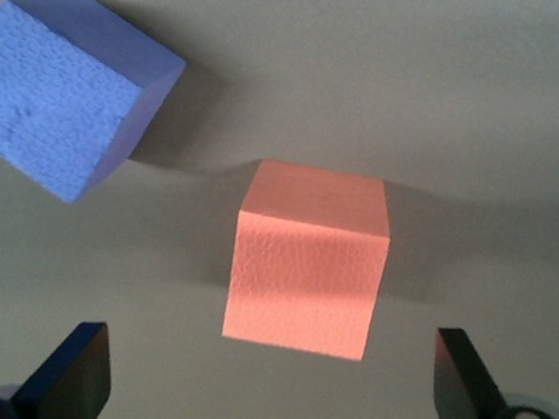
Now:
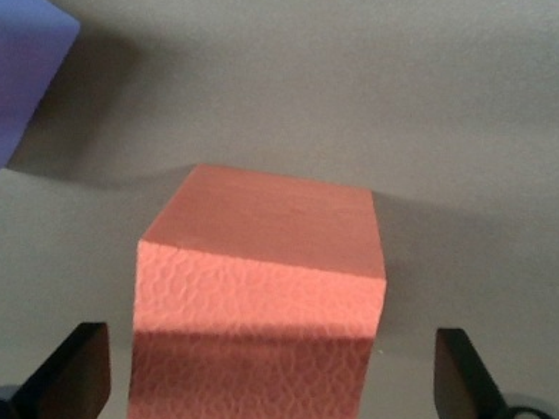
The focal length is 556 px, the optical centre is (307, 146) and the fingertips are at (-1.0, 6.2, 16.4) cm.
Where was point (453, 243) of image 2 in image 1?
[440, 217]
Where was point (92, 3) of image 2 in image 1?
[194, 48]
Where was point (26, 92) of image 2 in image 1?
[151, 110]
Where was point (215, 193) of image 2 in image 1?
[279, 180]
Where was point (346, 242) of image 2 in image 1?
[365, 214]
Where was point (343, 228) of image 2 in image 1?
[363, 205]
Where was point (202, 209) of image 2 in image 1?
[273, 190]
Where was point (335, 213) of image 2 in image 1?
[358, 195]
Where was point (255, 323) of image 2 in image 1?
[307, 263]
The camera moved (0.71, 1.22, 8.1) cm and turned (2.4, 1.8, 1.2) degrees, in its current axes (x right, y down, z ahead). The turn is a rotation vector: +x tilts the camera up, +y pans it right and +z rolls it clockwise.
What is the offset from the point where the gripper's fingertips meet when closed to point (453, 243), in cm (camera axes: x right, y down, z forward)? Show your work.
Same point in image 1: (440, 217)
Lens distortion: small
Corrected for the turn = (440, 217) rotated by (-2.4, -1.8, -1.2) degrees = (424, 238)
Disparity in x = 424 - 453 = -29 px
Pixels from centre = 424 - 307 = 117 px
Depth = (focal length · move right - pixels from centre · move ahead) / disparity = (556 · 0.71 - 117 · 8.1) / (-29) = (394.76 - 947.7) / (-29) = -552.94 / (-29) = 19.1 cm
Right of the camera = (x - centre x) · depth / focal length = (453 - 307) · 19.1 / 556 = 5.0 cm
Down from the camera = (y - centre y) · depth / focal length = (243 - 146) · 19.1 / 556 = 3.3 cm
From the fingertips = (right, down, depth) - fingertips = (5.0, 3.3, 19.1) - (-1.0, 6.2, 16.4) = (6.0, -2.9, 2.7) cm
If I closed now, would that point be between the fingertips? no
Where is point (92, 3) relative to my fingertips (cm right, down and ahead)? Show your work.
Same point in image 1: (194, 48)
Lens distortion: small
Corrected for the turn = (194, 48) rotated by (-2.4, -1.8, -1.2) degrees = (175, 74)
Disparity in x = 175 - 92 = 83 px
Pixels from centre = 175 - 307 = -132 px
Depth = (focal length · move right - pixels from centre · move ahead) / disparity = (556 · 0.71 - (-132) · 8.1) / 83 = (394.76 - (-1069.2)) / 83 = 1463.96 / 83 = 17.6 cm
Right of the camera = (x - centre x) · depth / focal length = (92 - 307) · 17.6 / 556 = -6.8 cm
Down from the camera = (y - centre y) · depth / focal length = (3 - 146) · 17.6 / 556 = -4.5 cm
From the fingertips = (right, down, depth) - fingertips = (-6.8, -4.5, 17.6) - (-1.0, 6.2, 16.4) = (-5.8, -10.7, 1.2) cm
If I closed now, would that point be between the fingertips? no
